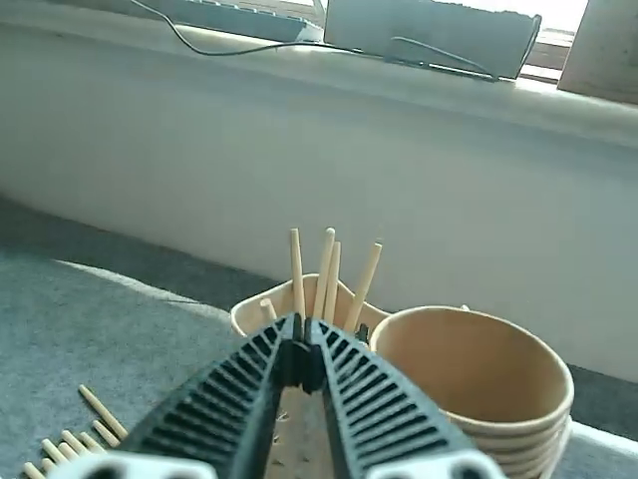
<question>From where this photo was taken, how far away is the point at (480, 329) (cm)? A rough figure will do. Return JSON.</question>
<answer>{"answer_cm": 20}</answer>
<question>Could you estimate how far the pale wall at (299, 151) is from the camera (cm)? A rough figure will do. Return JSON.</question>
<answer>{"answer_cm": 50}</answer>
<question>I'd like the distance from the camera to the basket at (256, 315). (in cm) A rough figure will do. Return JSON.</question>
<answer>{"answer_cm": 23}</answer>
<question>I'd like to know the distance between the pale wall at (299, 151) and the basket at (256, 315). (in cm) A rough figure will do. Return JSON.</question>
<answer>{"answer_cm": 30}</answer>
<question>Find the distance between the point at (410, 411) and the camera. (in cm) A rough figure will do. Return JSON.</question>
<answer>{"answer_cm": 9}</answer>
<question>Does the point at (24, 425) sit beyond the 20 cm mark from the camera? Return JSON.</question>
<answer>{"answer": true}</answer>
